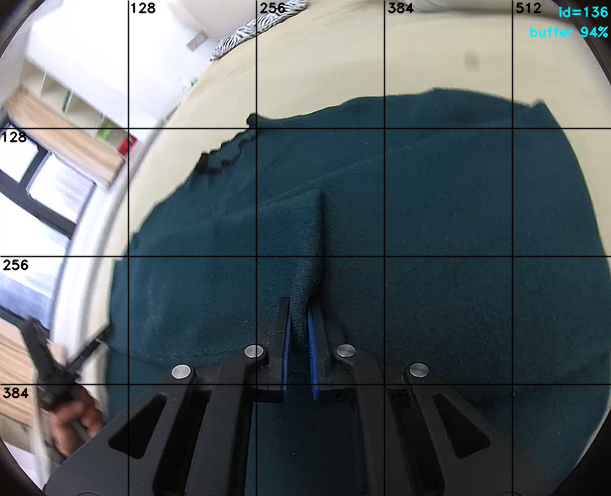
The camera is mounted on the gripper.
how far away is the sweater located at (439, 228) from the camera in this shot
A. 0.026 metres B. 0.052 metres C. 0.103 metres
C
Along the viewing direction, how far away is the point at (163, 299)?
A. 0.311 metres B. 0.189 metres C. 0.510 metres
B
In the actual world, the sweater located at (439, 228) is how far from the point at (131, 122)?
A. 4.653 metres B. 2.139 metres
B
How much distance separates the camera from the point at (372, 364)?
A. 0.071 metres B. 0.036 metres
A
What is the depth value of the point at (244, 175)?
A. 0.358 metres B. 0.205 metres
B
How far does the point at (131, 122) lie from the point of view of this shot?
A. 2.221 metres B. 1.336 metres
B
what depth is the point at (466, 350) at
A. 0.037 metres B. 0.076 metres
B
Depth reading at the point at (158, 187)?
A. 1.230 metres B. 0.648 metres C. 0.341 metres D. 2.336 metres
C
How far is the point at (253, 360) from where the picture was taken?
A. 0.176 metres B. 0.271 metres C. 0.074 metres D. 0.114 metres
C
